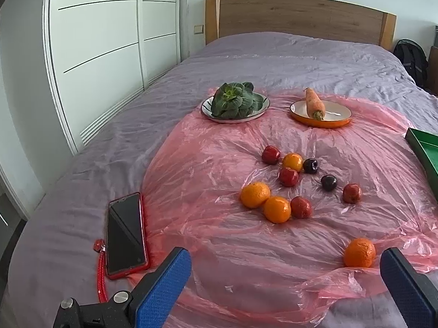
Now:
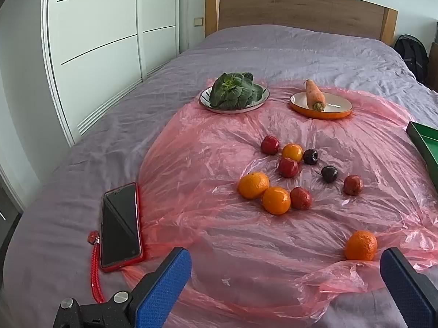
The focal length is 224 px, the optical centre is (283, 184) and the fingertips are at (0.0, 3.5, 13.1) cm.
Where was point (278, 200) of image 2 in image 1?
[279, 209]
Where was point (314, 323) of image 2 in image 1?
[313, 327]
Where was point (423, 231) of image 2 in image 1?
[421, 237]
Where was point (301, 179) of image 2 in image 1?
[302, 188]
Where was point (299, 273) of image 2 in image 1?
[299, 279]
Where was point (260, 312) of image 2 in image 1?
[262, 317]
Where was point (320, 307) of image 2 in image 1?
[320, 312]
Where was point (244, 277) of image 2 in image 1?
[246, 284]
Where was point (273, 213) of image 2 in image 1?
[274, 222]
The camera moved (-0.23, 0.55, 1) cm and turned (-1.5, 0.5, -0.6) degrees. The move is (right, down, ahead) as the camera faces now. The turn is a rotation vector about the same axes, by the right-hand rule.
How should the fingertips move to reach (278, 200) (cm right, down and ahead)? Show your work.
In image 1: (279, 209)
Lens distortion: small
Without the rotation = (279, 209) rotated by (1.5, -0.5, 0.6) degrees = (277, 203)
Parallax in y = 203 - 200 = 3 px, too small to triangulate
Depth ≈ 31.0 cm
Right of the camera = (x - centre x) × depth / focal length = (278 - 283) × 31.0 / 224 = -0.7 cm
Down from the camera = (y - centre y) × depth / focal length = (200 - 184) × 31.0 / 224 = 2.2 cm
Offset = (right, down, depth) - fingertips = (-0.7, 2.2, 31.0) - (0.0, 3.5, 13.1) = (-0.7, -1.3, 17.9) cm
Would the fingertips close on that exact spot? no
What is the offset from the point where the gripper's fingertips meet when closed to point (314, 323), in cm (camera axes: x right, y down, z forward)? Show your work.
In image 1: (313, 327)
Lens distortion: too large to triangulate
Depth ≈ 19.1 cm
Right of the camera ≈ 3.1 cm
Down from the camera ≈ 13.9 cm
Offset = (right, down, depth) - fingertips = (3.1, 13.9, 19.1) - (0.0, 3.5, 13.1) = (3.1, 10.4, 6.0) cm
Would the fingertips close on that exact spot? no
